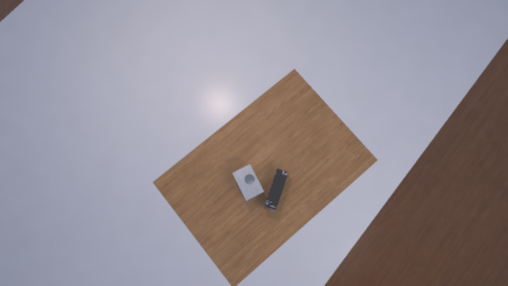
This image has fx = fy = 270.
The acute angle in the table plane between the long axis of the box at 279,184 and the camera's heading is 19 degrees.
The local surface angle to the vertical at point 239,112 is 89 degrees.
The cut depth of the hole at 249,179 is 1 inch.
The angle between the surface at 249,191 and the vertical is 90 degrees.
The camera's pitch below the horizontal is 80 degrees.
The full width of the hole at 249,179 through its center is 1 inch.
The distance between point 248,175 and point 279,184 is 3 inches.
